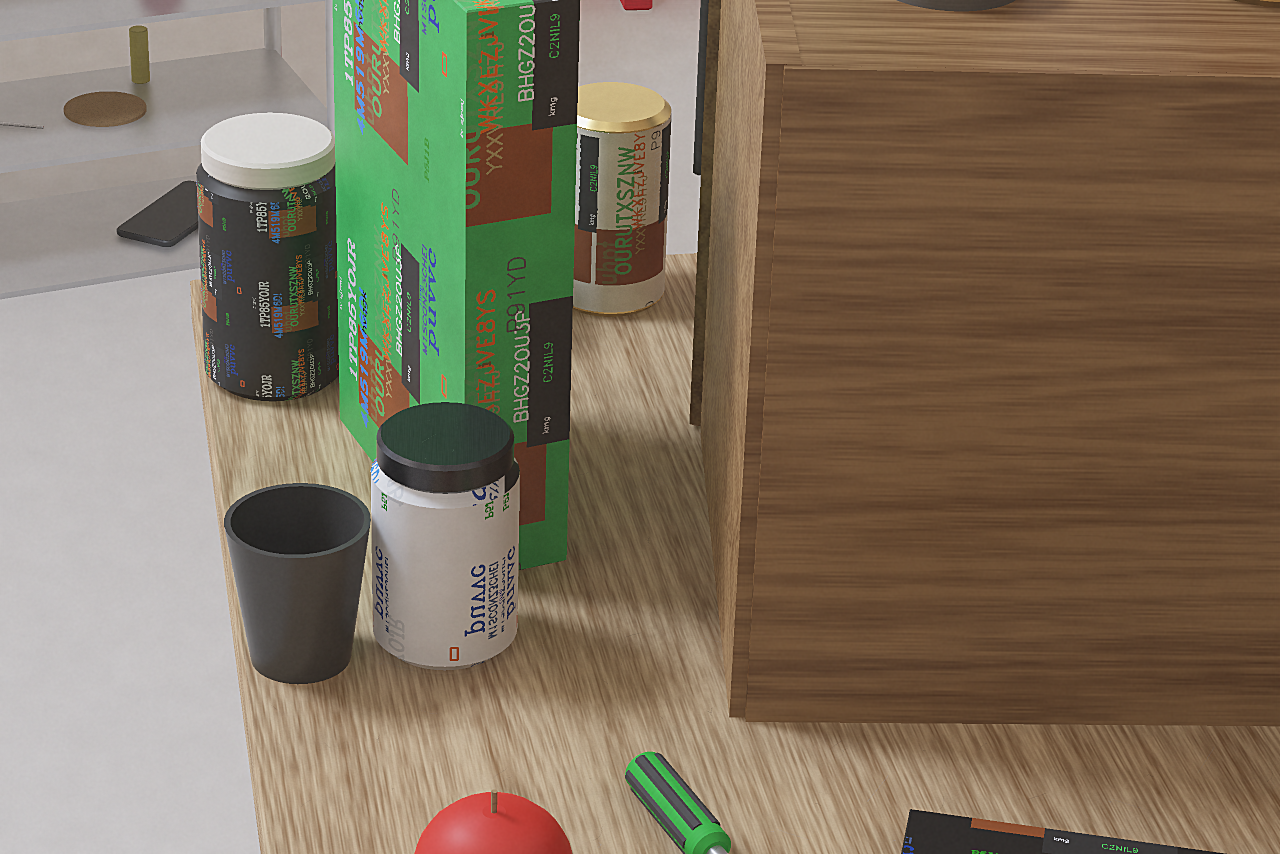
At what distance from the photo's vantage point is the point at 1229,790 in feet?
4.488

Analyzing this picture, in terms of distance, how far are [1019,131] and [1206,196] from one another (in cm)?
8.7

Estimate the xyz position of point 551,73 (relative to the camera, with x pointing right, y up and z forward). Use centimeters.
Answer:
(-4.0, 16.1, 138.7)

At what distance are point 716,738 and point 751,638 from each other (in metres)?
0.050

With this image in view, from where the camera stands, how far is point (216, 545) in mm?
2924

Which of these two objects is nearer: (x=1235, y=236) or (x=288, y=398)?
(x=1235, y=236)

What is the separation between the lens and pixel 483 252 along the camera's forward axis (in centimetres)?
141.6

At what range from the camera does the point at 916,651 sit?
4.550 feet

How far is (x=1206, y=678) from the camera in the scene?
4.591 feet

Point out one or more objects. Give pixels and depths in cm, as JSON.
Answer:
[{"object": "can", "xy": [620, 198], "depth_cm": 171.6}, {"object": "jar", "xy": [445, 535], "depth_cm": 138.9}]

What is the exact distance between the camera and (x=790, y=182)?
1270mm

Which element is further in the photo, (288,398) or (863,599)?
(288,398)

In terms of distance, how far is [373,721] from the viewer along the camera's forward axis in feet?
4.572

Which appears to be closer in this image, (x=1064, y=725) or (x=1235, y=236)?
(x=1235, y=236)

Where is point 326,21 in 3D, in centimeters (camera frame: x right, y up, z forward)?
(-34.7, 44.9, 336.6)

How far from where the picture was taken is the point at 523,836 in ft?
4.019

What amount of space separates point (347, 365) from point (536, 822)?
43.7 centimetres

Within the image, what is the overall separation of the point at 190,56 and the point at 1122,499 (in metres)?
2.806
